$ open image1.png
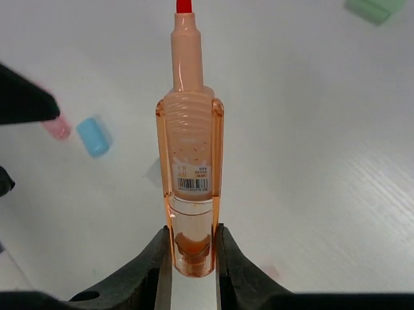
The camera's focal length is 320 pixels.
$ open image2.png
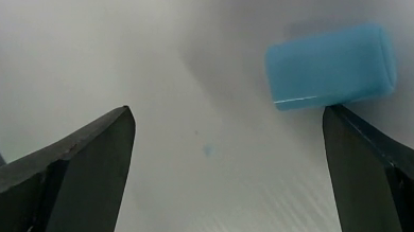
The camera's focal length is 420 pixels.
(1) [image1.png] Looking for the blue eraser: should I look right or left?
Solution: left
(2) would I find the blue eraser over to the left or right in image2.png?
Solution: right
